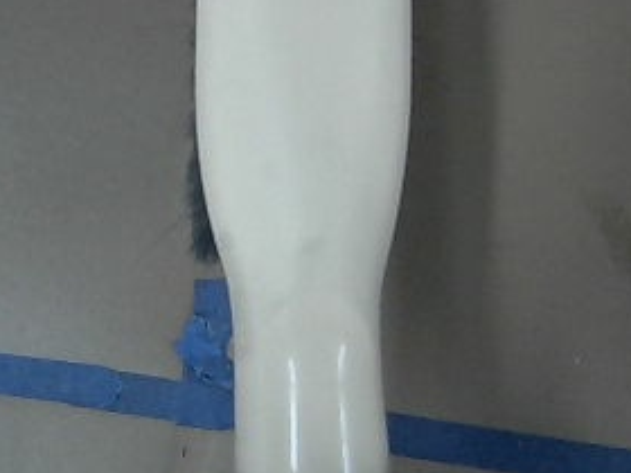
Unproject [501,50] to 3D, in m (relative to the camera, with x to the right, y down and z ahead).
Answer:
(0.046, -0.046, 0.263)

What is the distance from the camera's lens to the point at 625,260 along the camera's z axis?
26.6 centimetres

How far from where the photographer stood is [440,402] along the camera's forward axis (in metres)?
0.261

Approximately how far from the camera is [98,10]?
0.836 feet

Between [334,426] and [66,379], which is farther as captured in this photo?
[66,379]

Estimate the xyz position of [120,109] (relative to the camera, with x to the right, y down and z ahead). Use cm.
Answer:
(-4.8, -3.1, 25.5)

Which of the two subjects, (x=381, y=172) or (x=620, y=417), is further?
(x=620, y=417)

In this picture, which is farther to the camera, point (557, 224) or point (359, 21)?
point (557, 224)

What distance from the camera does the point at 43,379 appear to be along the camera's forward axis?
252 millimetres

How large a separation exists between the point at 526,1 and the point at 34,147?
12.8 centimetres

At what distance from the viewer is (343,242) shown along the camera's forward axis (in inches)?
6.33

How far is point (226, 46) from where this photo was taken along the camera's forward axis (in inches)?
6.50

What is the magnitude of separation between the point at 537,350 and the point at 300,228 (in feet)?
0.398

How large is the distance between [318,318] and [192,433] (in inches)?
4.26

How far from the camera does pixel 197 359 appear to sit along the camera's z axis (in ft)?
0.839

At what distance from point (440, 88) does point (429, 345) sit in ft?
0.208

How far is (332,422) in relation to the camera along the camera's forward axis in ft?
0.504

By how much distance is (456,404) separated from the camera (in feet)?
0.857

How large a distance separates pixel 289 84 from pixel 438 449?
5.05 inches

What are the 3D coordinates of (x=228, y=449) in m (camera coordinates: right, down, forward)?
(-0.021, 0.051, 0.256)
